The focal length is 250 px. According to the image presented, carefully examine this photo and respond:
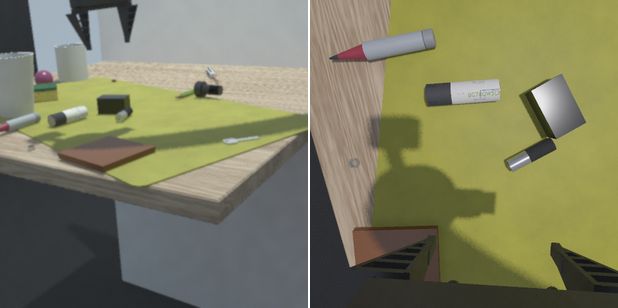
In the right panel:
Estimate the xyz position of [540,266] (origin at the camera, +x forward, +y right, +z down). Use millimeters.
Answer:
(280, 86, 127)

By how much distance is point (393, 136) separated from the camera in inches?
10.39

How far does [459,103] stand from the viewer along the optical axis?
9.56 inches

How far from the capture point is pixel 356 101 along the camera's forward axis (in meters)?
0.262

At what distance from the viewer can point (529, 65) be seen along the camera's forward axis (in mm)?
249

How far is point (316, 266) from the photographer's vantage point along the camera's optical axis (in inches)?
47.50

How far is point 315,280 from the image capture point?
3.995ft

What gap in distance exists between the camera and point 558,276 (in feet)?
0.922

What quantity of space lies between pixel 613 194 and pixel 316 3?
1.180 feet

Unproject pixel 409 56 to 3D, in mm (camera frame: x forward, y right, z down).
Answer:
(252, -54, -97)

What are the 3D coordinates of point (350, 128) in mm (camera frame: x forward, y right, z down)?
(266, -117, -26)

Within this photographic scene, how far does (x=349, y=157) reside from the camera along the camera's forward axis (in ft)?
0.889

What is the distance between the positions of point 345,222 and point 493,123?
193 mm

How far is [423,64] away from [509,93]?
92 mm

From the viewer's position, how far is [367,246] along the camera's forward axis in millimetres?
274

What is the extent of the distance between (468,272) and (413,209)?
9.5cm

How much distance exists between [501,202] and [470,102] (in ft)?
0.368
